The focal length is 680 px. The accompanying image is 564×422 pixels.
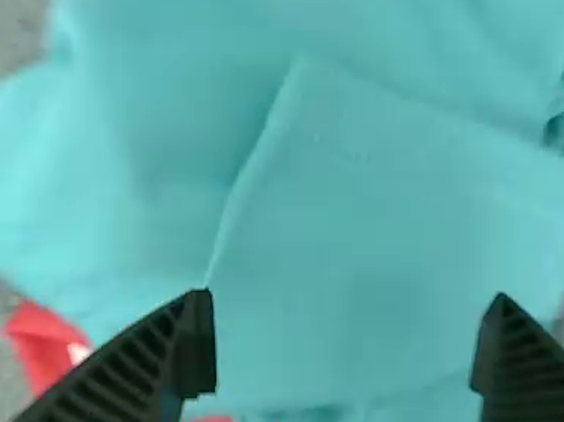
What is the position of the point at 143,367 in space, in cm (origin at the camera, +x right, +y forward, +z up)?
(-2.2, 10.8, -2.5)

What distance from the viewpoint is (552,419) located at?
9.6 centimetres

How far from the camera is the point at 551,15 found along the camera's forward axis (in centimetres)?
17.4

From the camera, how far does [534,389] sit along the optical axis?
102mm

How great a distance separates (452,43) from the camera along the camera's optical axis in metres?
0.179

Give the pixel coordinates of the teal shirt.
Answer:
(333, 120)

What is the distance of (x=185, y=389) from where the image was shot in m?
0.120

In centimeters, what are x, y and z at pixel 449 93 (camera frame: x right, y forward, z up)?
(4.4, 17.9, 3.1)

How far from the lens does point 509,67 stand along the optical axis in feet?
0.584

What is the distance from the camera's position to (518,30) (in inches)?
6.95

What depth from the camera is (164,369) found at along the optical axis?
0.354ft
